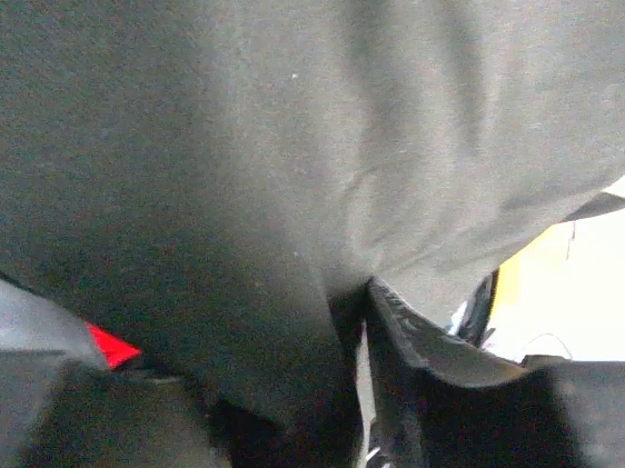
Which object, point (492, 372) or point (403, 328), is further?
point (403, 328)

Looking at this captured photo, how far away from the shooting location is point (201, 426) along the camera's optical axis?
7.1 cm

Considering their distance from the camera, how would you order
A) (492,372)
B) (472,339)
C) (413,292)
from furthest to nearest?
(472,339)
(413,292)
(492,372)

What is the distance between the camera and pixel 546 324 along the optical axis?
0.696 meters

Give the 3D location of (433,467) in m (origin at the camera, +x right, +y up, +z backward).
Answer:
(0.019, -0.038, -0.069)

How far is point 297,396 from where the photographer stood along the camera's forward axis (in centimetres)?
9.9

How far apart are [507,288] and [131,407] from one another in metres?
0.450

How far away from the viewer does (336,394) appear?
10.8 cm

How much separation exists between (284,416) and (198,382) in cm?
3.4

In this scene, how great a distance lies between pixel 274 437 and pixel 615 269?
752mm

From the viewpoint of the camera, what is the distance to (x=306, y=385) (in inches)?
3.95

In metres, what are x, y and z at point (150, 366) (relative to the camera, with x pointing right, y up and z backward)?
(-0.026, -0.022, -0.071)

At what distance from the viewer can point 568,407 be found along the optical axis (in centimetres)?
3.7

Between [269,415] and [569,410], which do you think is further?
[269,415]

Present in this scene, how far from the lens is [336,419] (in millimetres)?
109

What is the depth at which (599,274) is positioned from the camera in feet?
2.195

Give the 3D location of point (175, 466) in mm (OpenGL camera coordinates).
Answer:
(-21, -35, -66)

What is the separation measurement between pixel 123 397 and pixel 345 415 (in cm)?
7.6

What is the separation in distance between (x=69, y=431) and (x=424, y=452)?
0.056m

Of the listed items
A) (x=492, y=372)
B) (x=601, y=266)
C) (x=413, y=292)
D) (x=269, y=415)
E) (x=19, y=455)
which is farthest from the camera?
(x=601, y=266)

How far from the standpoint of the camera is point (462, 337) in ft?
1.149

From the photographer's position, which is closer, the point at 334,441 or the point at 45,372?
the point at 45,372
